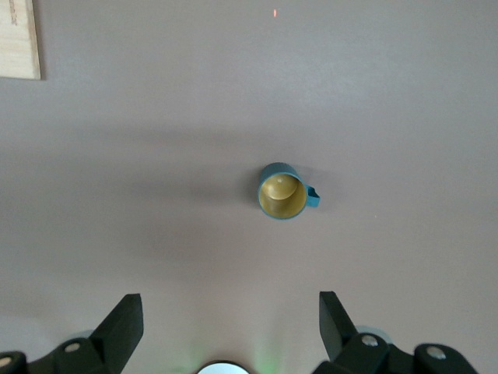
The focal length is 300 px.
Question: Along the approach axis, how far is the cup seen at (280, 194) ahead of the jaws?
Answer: 415 mm

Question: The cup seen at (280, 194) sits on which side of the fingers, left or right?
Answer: right

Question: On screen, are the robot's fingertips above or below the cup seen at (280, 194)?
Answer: below

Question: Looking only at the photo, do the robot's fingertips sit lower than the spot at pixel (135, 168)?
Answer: yes

